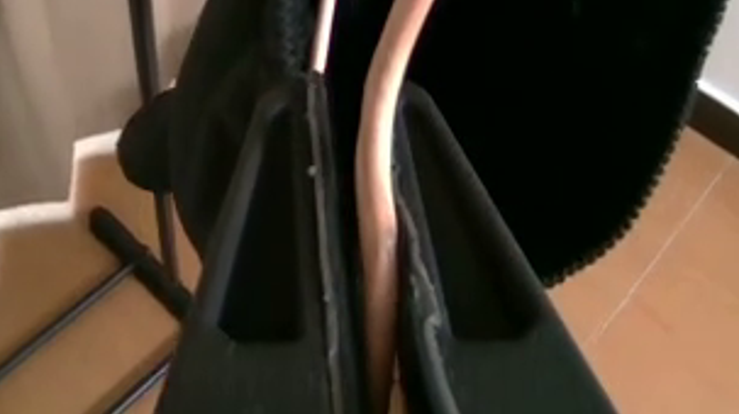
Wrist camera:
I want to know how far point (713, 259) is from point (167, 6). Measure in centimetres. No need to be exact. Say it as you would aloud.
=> one hundred one centimetres
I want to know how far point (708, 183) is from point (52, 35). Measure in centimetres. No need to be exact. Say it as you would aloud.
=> one hundred seventeen centimetres
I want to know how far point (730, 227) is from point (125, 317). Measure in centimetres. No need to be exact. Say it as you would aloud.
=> one hundred five centimetres
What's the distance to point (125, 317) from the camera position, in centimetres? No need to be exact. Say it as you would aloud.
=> one hundred twenty-two centimetres
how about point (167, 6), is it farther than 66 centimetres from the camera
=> yes
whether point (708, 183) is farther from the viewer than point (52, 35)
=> yes
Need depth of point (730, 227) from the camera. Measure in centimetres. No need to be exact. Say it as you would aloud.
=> one hundred forty-eight centimetres
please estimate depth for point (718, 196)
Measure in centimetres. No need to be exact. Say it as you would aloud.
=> one hundred fifty-two centimetres
